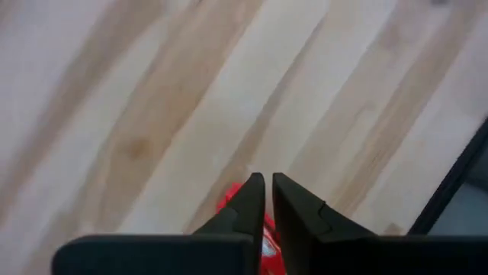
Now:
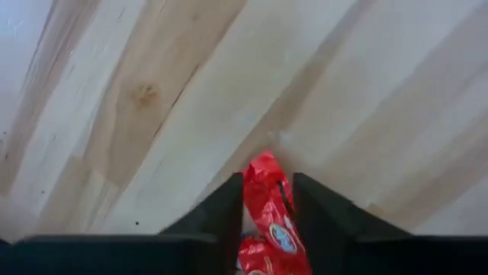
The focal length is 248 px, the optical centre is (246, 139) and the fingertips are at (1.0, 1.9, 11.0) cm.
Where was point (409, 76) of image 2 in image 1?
[322, 118]
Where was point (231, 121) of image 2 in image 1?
[209, 161]
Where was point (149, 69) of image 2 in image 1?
[142, 127]
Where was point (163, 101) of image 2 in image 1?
[153, 151]
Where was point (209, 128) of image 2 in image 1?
[191, 169]
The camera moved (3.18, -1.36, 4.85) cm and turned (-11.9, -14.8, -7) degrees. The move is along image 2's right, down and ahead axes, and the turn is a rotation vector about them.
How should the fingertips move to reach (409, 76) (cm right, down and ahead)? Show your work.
In image 1: (322, 118)
Lens distortion: small
Without the rotation = (322, 118) rotated by (11.9, 14.8, 7) degrees = (411, 74)
Disparity in x = 411 - 409 = 2 px, too small to triangulate
Estimated depth ≈ 13.1 cm
Right of the camera ≈ 8.8 cm
Down from the camera ≈ -3.4 cm
Offset = (right, down, depth) - fingertips = (8.8, -3.4, 13.1) - (1.0, 1.9, 11.0) = (7.8, -5.3, 2.1) cm
Between the fingers? no
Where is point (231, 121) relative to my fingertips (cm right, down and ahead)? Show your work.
In image 1: (209, 161)
Lens distortion: small
Without the rotation = (209, 161) rotated by (11.9, 14.8, 7) degrees = (274, 108)
Disparity in x = 274 - 231 = 43 px
Pixels from centre = 274 - 246 = 28 px
Depth = (focal length * move right - pixels from centre * move ahead) / disparity = (248 * 3.18 - 28 * 4.85) / 43 = (788.64 - 135.8) / 43 = 652.84 / 43 = 15.2 cm
Right of the camera = (x - centre x) * depth / focal length = (231 - 246) * 15.2 / 248 = -0.9 cm
Down from the camera = (y - centre y) * depth / focal length = (121 - 139) * 15.2 / 248 = -1.1 cm
Offset = (right, down, depth) - fingertips = (-0.9, -1.1, 15.2) - (1.0, 1.9, 11.0) = (-1.9, -3.0, 4.2) cm
Between the fingers? no
